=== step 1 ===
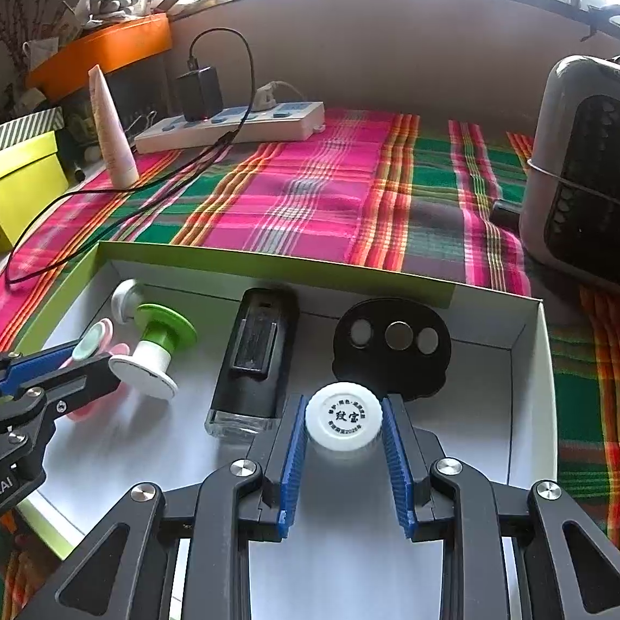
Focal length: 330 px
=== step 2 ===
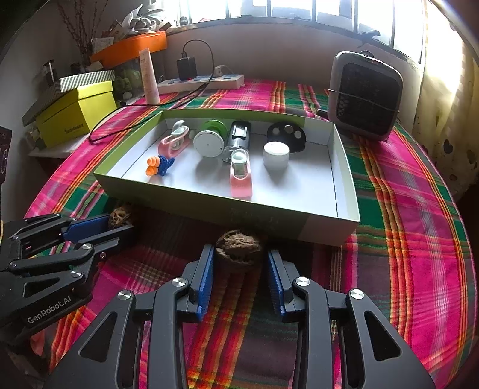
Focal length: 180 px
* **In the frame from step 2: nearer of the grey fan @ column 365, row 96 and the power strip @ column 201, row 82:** grey fan
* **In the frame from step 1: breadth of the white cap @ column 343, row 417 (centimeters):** 3
